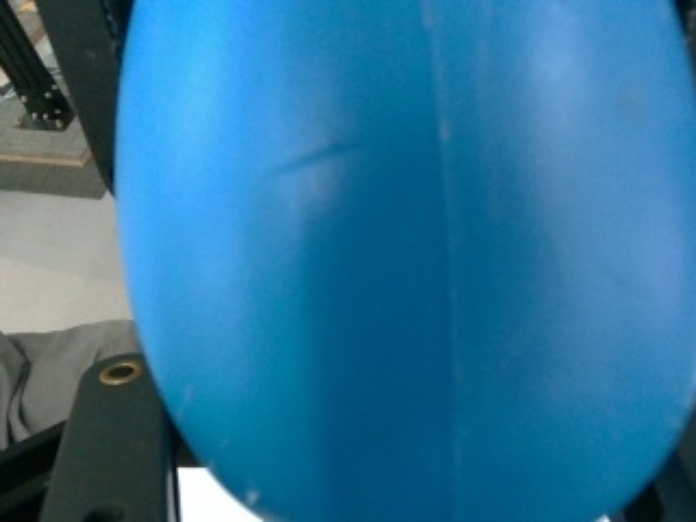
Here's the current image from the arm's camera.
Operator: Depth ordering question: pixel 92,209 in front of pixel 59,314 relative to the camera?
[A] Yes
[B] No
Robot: B
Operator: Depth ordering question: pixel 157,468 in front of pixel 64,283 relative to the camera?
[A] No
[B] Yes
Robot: B
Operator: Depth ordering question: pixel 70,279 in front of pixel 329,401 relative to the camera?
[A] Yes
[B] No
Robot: B
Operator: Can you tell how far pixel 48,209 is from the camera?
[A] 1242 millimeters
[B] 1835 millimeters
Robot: A
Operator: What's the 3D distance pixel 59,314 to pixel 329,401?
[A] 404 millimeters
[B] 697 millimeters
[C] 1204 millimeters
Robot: C
